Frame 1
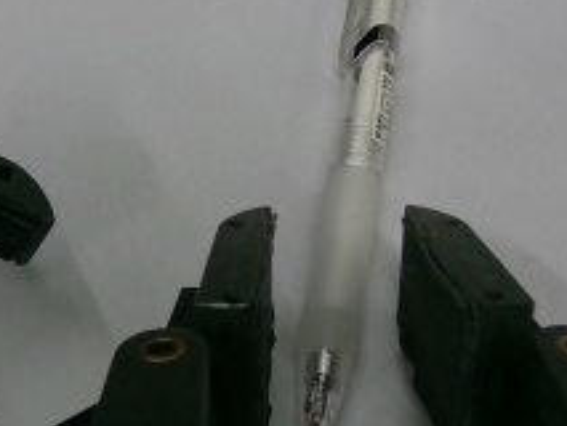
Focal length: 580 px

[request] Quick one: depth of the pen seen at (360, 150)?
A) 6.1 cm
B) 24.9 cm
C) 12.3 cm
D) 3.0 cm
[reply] C
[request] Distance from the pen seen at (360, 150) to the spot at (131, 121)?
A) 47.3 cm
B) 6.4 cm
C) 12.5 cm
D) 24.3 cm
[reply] B
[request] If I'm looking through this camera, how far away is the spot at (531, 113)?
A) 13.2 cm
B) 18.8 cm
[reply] A
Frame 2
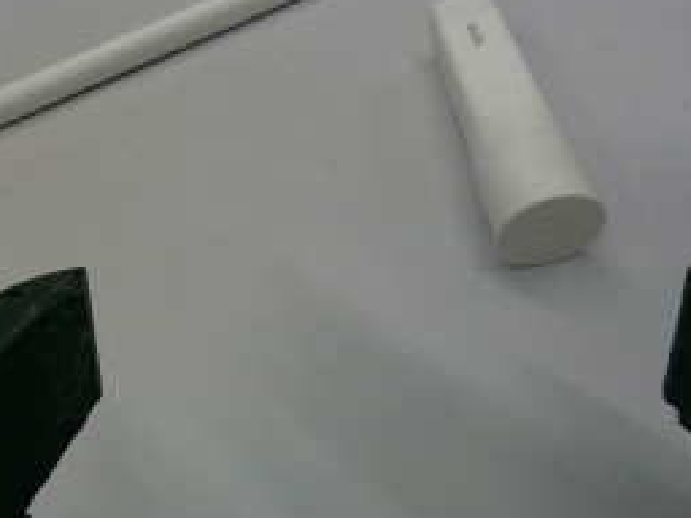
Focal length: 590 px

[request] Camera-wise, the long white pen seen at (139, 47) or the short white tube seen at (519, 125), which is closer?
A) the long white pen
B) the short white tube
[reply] B
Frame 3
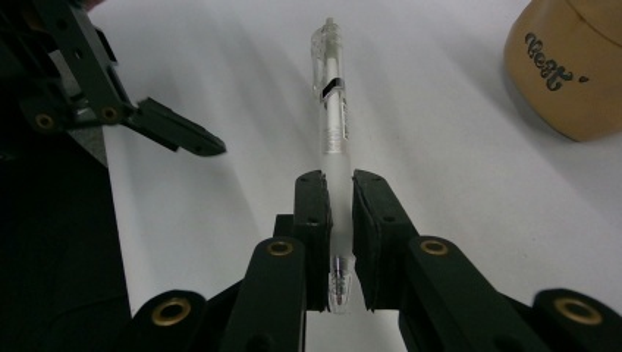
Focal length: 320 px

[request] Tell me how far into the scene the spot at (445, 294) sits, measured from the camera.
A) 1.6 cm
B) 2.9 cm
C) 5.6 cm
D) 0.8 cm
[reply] C
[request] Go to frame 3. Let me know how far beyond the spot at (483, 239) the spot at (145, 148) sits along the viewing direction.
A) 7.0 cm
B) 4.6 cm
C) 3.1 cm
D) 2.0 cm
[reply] A
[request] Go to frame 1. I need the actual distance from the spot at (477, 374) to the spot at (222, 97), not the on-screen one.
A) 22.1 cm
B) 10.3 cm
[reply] B
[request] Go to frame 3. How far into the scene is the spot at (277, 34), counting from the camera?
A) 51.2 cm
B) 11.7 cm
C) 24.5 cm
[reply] C
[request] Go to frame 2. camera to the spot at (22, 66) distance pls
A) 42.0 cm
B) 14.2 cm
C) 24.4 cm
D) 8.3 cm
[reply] C
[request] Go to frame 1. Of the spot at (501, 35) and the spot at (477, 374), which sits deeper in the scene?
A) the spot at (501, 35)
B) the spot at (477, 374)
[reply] A
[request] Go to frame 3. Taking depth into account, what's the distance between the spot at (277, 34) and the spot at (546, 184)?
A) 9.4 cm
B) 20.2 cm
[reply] B
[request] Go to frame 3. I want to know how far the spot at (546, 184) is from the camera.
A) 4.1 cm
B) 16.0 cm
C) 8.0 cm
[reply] B
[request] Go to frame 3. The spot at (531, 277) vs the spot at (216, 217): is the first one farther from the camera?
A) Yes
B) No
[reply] B
